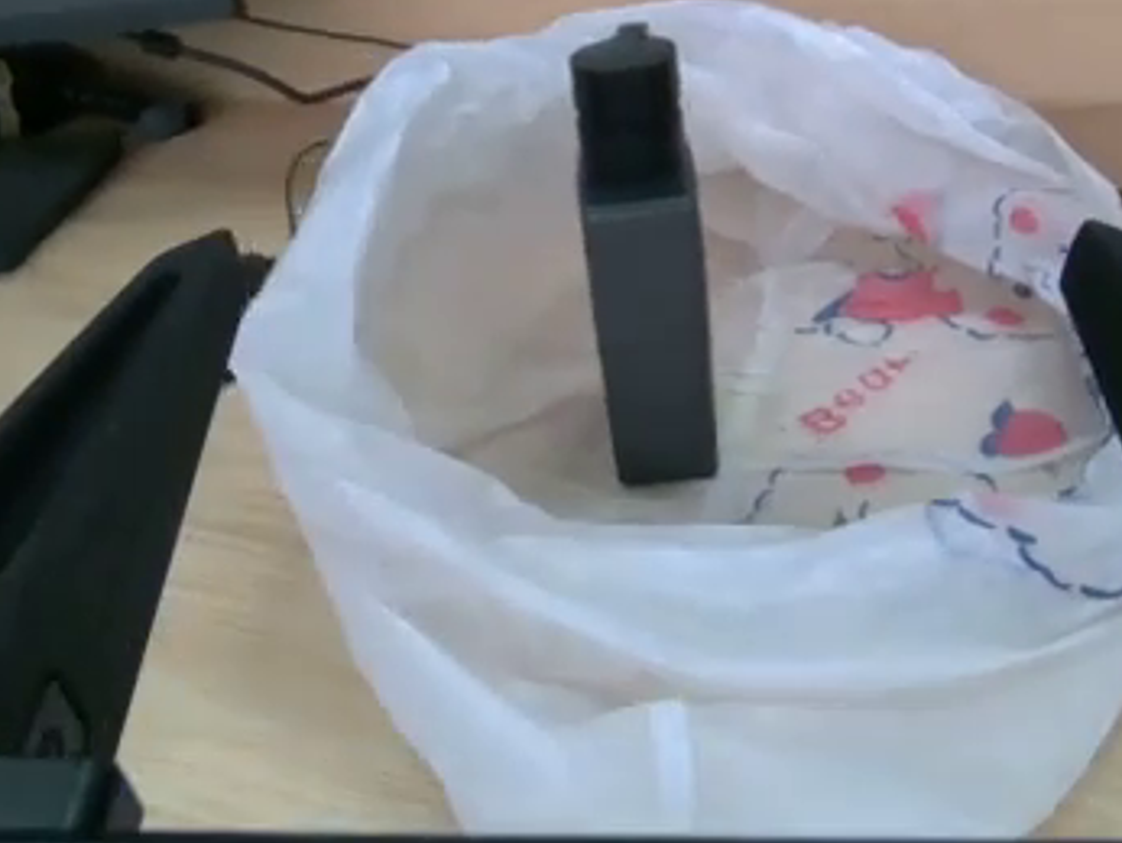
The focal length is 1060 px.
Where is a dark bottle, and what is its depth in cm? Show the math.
Position in the image: (646, 290)
Edge pixels: (621, 28), (667, 480)
Size in pixels = sqrt((667 - 621)^2 + (480 - 28)^2) = 454 px
True size ≈ 14.4 cm
Distance = focal length * true size / size in pixels = 1060 * 14.4 / 454 = 33.6 cm
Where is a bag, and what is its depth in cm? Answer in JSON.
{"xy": [523, 663], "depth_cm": 24.9}
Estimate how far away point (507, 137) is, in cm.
38.7
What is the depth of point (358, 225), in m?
0.300
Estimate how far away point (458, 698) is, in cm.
24.3
